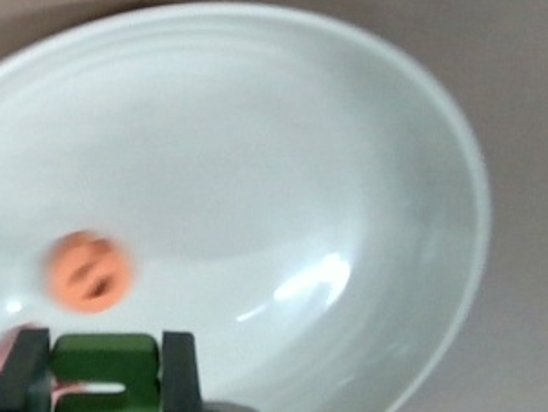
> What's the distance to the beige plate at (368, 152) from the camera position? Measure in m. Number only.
0.230
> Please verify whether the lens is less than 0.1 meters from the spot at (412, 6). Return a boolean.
false
